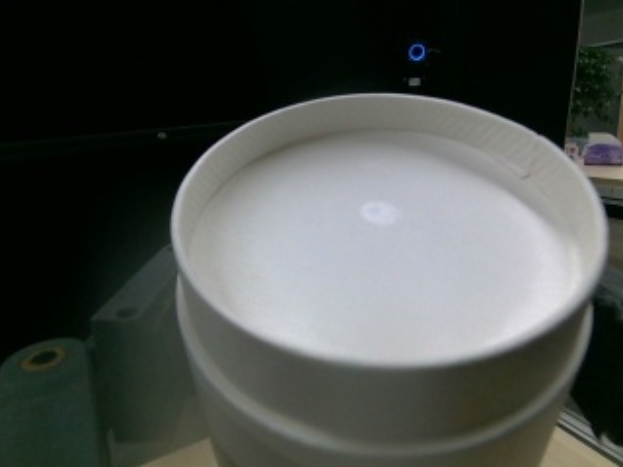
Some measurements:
distance from camera to pixel (150,179) (m)	1.13
pixel (271,32) distance from lens (m)	1.20
depth at pixel (546,123) (m)	1.16
pixel (400,65) range from camera (m)	1.36
pixel (365,51) z-depth (m)	1.31
lens-to-pixel (460,55) distance (m)	1.10
